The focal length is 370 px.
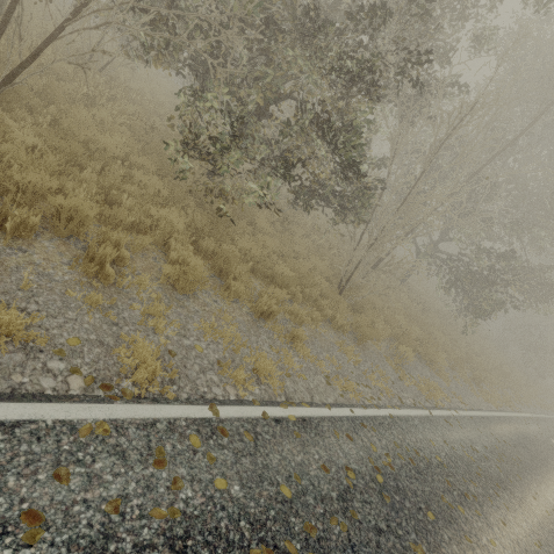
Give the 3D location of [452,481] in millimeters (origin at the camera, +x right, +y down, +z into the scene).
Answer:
(3274, 3800, 6932)

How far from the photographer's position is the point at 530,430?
49.9 feet

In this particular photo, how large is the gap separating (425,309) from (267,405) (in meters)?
16.4

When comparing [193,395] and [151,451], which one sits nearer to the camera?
[151,451]

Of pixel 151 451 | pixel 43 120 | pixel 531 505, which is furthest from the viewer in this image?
pixel 531 505

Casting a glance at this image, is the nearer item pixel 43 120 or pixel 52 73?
pixel 43 120

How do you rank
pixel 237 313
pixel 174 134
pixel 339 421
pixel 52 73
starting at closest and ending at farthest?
1. pixel 339 421
2. pixel 237 313
3. pixel 52 73
4. pixel 174 134

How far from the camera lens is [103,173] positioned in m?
7.57

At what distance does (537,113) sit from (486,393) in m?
11.5

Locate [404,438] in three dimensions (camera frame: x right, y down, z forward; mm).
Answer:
(2440, 3066, 7091)

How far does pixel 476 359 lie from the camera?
1868 centimetres

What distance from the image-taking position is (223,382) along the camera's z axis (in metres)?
5.18

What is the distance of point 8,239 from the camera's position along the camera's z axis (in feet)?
15.1

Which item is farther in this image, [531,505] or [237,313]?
[531,505]

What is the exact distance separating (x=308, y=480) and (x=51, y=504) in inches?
110

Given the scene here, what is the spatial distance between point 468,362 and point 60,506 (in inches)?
786

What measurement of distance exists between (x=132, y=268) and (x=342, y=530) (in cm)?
441

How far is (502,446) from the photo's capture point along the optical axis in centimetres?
1079

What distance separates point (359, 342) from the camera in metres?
9.86

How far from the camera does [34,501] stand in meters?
2.65

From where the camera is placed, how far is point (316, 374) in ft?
23.5

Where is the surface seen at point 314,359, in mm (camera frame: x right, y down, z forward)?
(749, 1634, 7423)
